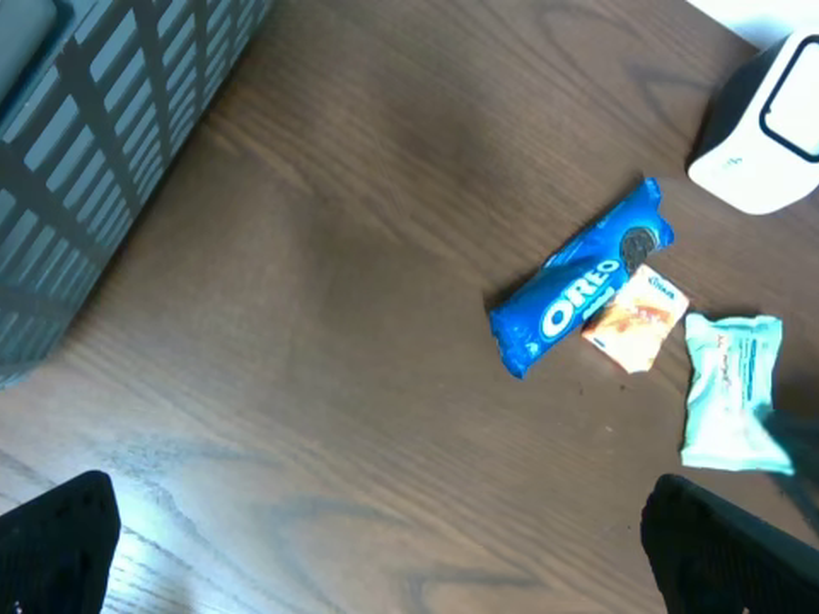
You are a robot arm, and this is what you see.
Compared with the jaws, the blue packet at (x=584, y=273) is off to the right.
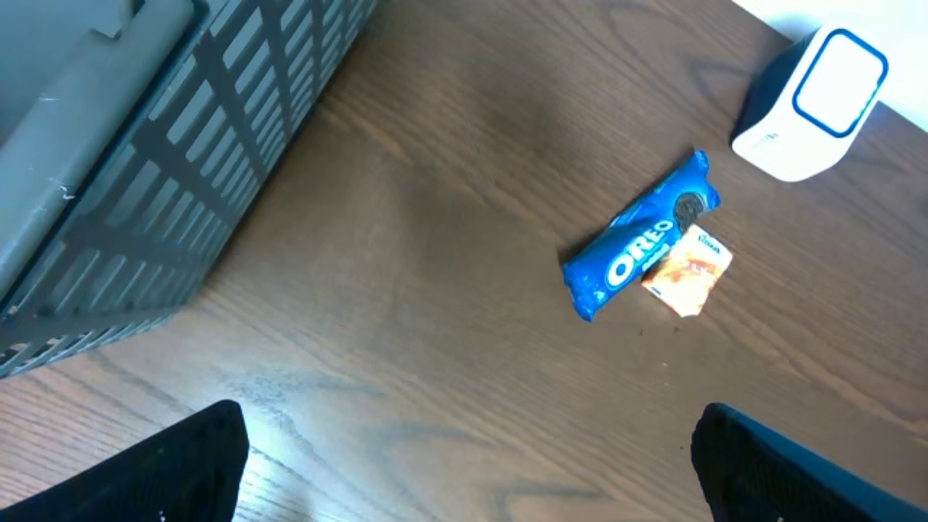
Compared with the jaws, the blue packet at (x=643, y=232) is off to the right.
